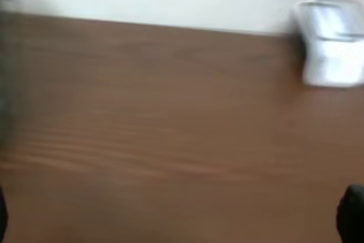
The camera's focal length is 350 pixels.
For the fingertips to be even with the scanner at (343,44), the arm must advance 368 mm.
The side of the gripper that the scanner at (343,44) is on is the right.
